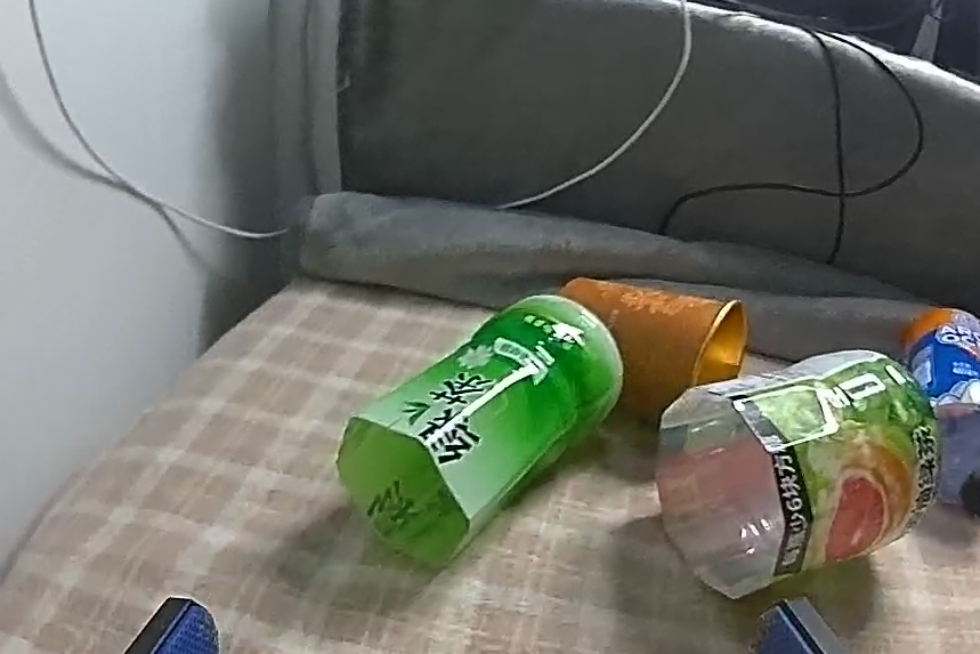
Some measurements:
**If you tore the picture into two strips with a vertical tear separating the orange cup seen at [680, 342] from the green bottle seen at [445, 445], which strip would the orange cup be on, the left or right strip?**
right

**If the arm was aimed at the green bottle seen at [445, 445] but stopped at the orange cup, on which side of its target did it miss, right or left?**
right

